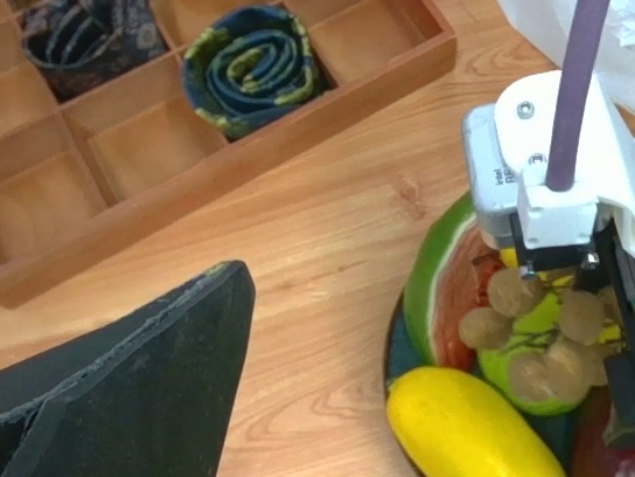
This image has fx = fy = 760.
### How far off is point (557,111) from whoever took this picture, in m?
0.200 m

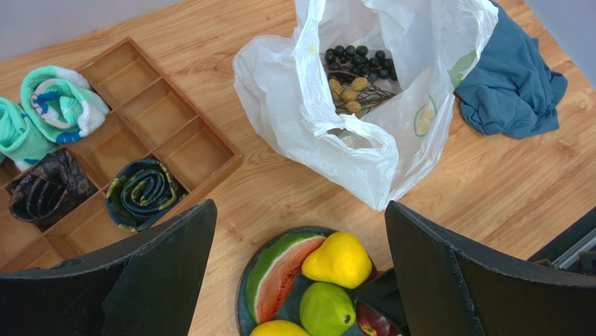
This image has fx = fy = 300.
### How far off is point (117,45) from whoever took this picture, in m?
0.459 m

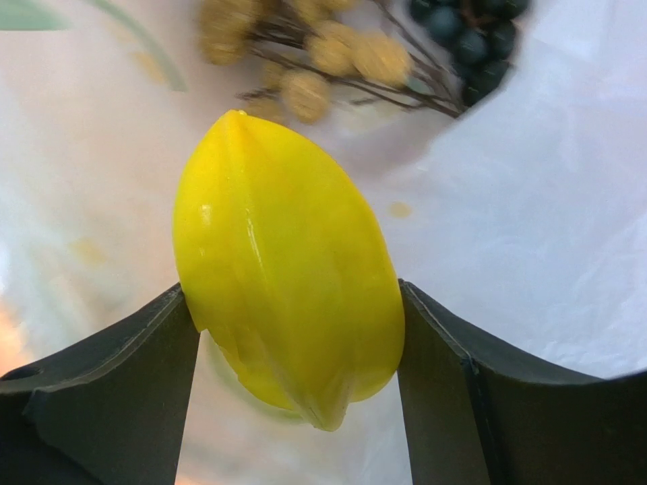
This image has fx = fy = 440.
### How far off is point (182,205) from whoever took this picture, in m?
0.113 m

